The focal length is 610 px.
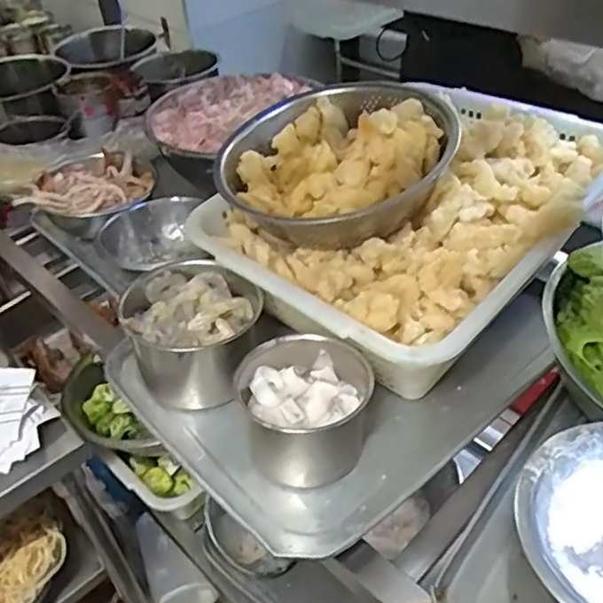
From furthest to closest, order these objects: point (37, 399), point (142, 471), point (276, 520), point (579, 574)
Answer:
point (142, 471)
point (37, 399)
point (276, 520)
point (579, 574)

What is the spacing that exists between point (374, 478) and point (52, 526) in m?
0.75

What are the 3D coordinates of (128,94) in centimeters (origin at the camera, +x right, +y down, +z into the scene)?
(-27.4, -32.7, 96.2)

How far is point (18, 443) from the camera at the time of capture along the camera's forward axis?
860 millimetres

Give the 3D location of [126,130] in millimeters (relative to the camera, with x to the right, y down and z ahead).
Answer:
(-275, -268, 957)

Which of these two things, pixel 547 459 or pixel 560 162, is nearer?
pixel 547 459

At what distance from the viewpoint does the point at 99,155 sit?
94.1 centimetres

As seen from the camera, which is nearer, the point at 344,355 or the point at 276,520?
the point at 276,520

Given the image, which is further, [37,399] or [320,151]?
[37,399]

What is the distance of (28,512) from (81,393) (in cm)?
22.6

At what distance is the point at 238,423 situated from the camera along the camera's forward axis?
0.59m

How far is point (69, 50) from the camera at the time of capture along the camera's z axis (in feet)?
3.77

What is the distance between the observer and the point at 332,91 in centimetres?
73.1

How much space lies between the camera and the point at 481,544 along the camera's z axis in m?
0.49

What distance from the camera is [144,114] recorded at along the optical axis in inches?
37.94

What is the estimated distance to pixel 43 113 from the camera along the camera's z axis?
107.9cm

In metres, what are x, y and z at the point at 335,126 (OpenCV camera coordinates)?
(0.040, -0.206, 0.718)

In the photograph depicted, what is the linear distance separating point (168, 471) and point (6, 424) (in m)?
0.27

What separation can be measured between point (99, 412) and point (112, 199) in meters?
0.37

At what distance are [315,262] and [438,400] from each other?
0.19m

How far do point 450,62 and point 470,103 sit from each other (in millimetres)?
862

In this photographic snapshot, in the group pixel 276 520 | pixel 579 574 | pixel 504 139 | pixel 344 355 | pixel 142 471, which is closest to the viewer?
pixel 579 574

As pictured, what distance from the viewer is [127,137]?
960mm
